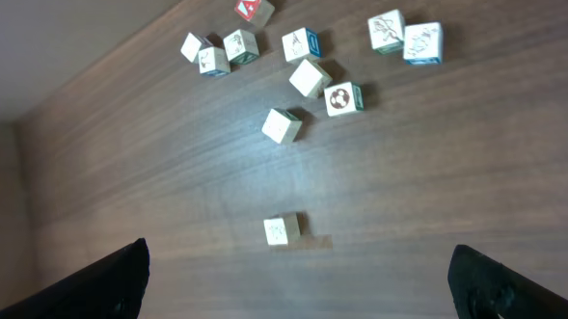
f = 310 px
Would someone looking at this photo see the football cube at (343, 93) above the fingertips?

Yes.

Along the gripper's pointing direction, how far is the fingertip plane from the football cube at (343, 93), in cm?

Around 23.8cm.

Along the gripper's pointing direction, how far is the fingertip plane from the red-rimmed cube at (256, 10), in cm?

Around 32.8cm.

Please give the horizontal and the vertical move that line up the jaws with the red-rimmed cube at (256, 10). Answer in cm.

5.3cm left and 6.3cm up.

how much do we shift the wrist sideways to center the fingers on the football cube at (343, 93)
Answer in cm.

4.4cm right.

